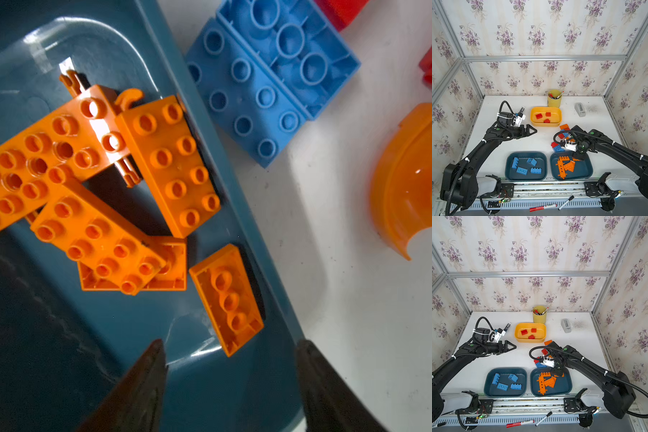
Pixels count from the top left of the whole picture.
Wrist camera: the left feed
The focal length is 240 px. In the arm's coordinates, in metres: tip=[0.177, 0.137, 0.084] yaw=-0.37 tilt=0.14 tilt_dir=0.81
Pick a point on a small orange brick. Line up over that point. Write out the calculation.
Small orange brick: at (226, 299)
Spot straight below the gripper: (220, 280)
Gap right in the picture ≈ 0.004 m
Gap up in the picture ≈ -0.012 m
Picture right, in the arm's axes = (cos(yaw), sin(yaw)) = (cos(-0.37), sin(-0.37)) = (0.932, -0.362)
Picture up, in the arm's axes = (-sin(yaw), cos(yaw)) = (0.362, 0.932)
Move = gap right × picture right + gap up × picture up = 0.004 × (0.932, -0.362) + (-0.012) × (0.362, 0.932) = (-0.001, -0.013) m
New position = tip + move = (0.177, 0.137) + (-0.001, -0.013) = (0.176, 0.124) m
Length of the move = √((-0.001)² + (-0.013)²) = 0.013 m
Lined up before the move (within 0.02 m)? 0.013 < 0.02, so yes
